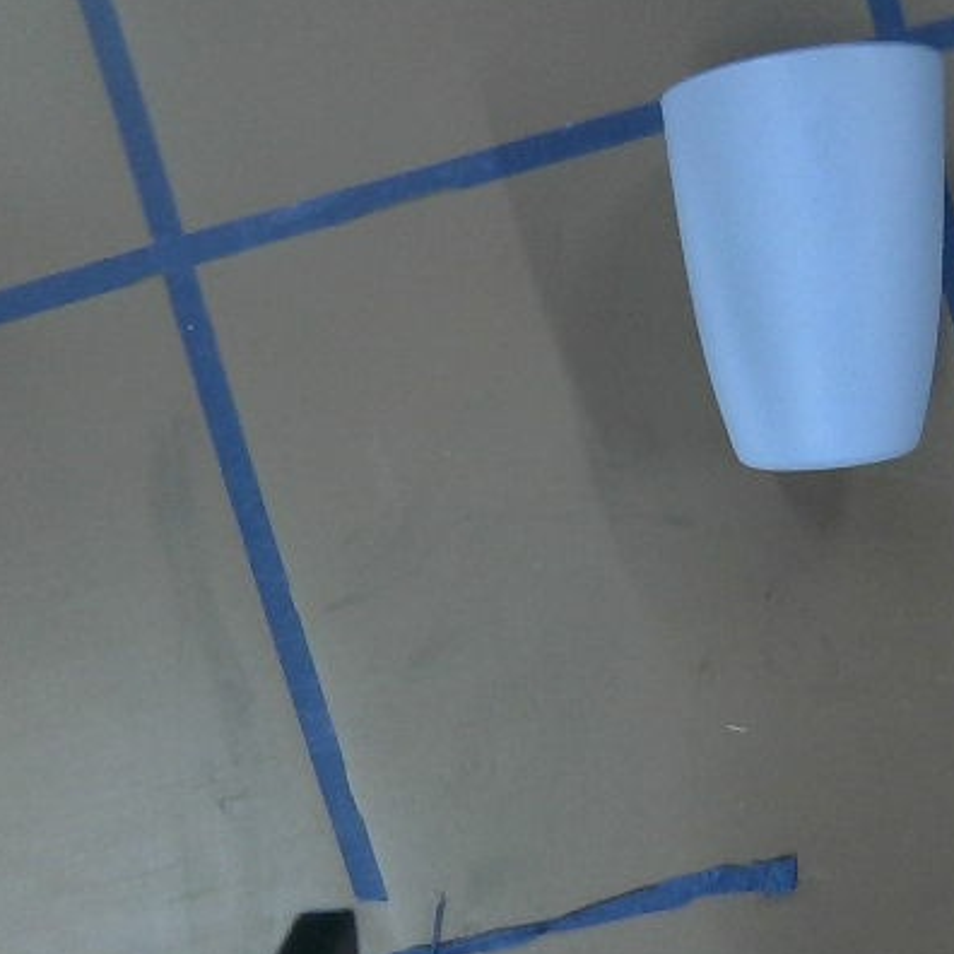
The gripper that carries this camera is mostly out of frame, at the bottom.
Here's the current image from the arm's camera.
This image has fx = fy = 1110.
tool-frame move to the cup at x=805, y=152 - right: 38 mm, then up: 143 mm, then forward: 143 mm
